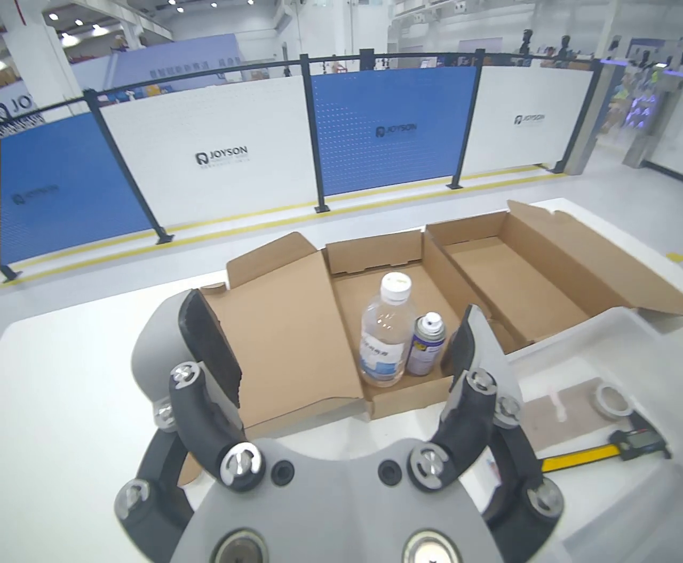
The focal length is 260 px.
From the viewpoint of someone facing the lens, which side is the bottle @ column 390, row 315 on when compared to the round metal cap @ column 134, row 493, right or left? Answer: left
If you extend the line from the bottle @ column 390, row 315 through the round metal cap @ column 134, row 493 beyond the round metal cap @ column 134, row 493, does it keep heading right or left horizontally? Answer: left
